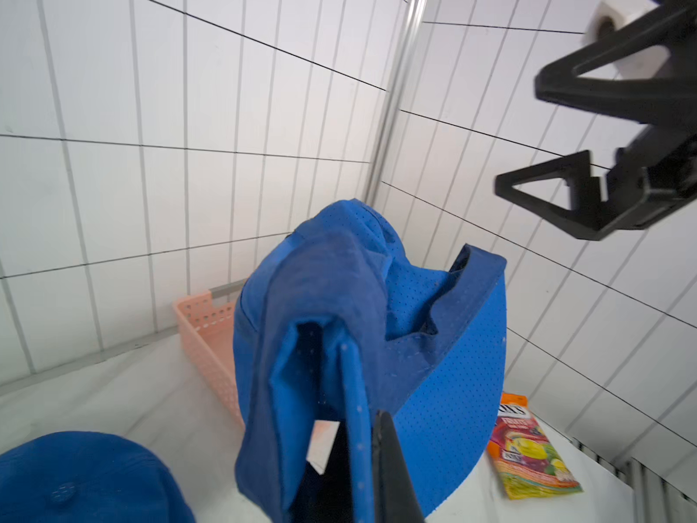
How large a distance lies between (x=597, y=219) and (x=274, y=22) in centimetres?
49.1

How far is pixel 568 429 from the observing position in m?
0.577

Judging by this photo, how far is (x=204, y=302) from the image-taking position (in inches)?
19.85

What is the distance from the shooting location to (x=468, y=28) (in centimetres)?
57.6

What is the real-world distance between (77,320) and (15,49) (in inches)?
12.26

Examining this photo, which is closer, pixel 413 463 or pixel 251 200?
pixel 413 463

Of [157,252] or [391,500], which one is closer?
[391,500]

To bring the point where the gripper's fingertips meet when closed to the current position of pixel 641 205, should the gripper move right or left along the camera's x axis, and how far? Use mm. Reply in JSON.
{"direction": "right", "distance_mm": 175}

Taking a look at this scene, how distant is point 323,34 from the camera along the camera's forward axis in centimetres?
51.7

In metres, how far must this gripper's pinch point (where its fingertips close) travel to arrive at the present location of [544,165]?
0.211

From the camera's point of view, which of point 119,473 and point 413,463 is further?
point 119,473

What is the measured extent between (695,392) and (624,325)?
0.123 m

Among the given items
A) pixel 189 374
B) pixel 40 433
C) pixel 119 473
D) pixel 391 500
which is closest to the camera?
pixel 391 500

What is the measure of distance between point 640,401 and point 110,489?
0.751 metres

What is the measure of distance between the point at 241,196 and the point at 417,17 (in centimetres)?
51.0

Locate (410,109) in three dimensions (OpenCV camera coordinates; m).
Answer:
(0.144, -0.332, 0.685)

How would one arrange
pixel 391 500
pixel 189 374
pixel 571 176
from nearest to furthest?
pixel 391 500
pixel 571 176
pixel 189 374

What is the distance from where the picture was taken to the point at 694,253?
42.3 cm

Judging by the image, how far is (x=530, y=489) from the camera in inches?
16.18

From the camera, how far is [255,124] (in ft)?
1.648

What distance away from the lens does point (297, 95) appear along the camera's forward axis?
53.4 centimetres

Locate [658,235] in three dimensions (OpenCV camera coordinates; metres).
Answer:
(0.477, -0.037, 0.445)

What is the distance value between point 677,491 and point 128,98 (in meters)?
0.986

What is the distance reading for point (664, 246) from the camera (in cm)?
44.2

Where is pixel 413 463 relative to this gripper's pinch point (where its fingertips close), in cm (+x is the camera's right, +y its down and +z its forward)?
(2.4, 2.2, 1.8)

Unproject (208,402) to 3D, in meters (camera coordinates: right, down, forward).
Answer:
(-0.203, 0.192, 0.427)

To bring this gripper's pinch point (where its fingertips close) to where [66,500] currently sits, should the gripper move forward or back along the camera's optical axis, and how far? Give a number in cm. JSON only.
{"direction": "forward", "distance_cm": 15.0}
